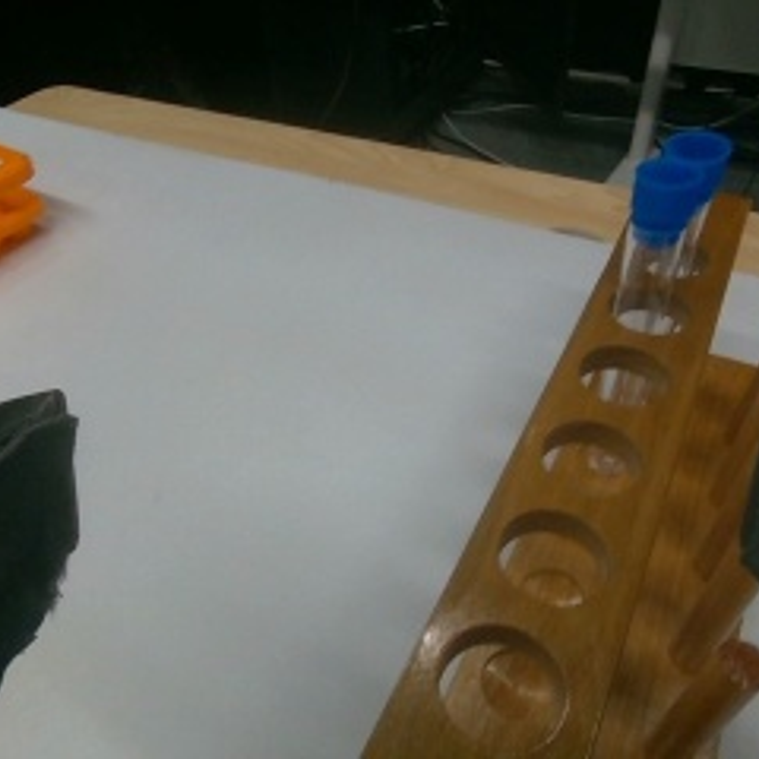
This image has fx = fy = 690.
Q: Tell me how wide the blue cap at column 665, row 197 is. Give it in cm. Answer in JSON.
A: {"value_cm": 1.5}
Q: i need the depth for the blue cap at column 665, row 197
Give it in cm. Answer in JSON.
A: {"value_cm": 17.1}
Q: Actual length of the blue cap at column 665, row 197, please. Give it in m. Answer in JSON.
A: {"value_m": 0.022}
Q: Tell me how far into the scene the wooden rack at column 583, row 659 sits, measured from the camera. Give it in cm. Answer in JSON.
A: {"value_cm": 12.6}
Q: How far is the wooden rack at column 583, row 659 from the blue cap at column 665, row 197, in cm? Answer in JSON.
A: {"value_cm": 11.3}
